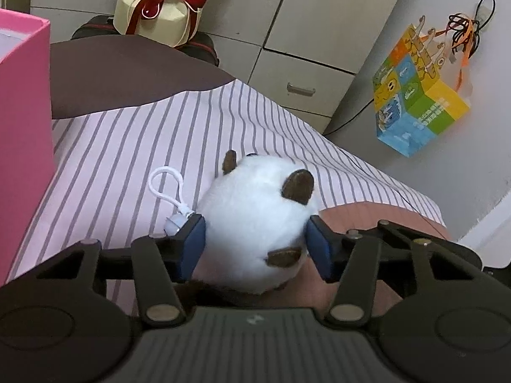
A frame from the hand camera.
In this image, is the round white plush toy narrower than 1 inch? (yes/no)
No
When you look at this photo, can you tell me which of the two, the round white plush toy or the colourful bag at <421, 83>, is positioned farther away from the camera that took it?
Between the round white plush toy and the colourful bag at <421, 83>, the more distant from the lens is the colourful bag.
